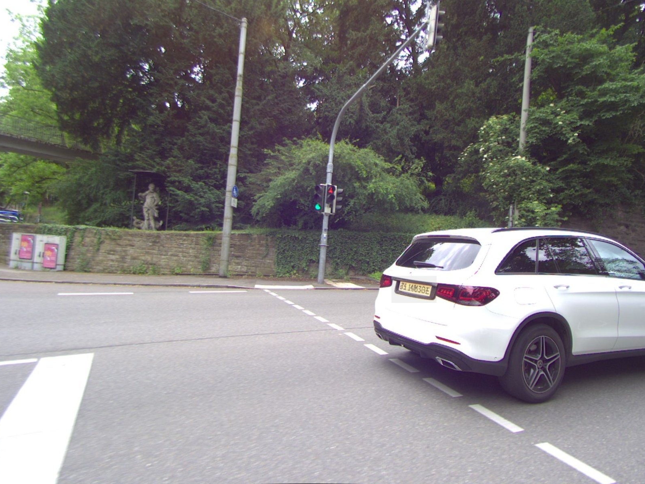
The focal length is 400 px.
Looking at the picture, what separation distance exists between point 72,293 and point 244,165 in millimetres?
12215

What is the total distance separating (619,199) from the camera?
1659 cm

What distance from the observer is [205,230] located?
1477cm

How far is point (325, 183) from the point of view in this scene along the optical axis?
1276 centimetres

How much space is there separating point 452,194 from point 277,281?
1250 cm

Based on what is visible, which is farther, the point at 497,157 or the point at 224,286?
the point at 497,157

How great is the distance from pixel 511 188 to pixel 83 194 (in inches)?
821

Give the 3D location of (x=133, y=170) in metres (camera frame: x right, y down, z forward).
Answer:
(-9.32, -3.38, 19.33)

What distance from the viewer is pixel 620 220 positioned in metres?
16.6

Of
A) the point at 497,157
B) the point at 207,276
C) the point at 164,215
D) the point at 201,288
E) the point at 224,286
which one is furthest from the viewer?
the point at 164,215

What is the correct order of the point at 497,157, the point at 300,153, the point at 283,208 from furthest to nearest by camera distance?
the point at 283,208 > the point at 497,157 > the point at 300,153

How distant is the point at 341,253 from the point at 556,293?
1143 cm

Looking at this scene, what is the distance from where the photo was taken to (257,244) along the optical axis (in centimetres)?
1500

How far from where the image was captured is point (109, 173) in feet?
68.3

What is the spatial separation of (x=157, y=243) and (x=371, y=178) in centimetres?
831

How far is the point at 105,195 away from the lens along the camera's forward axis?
65.9 feet

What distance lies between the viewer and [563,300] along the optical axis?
13.0 feet

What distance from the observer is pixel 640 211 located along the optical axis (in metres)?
16.6

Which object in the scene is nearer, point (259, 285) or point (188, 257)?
point (259, 285)

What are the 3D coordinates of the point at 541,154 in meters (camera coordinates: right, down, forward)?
(9.43, -3.64, 17.37)

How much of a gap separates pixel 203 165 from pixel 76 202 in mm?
8690

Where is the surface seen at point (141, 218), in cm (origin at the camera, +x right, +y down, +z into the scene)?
(-885, -109, 1914)

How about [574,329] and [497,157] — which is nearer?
[574,329]
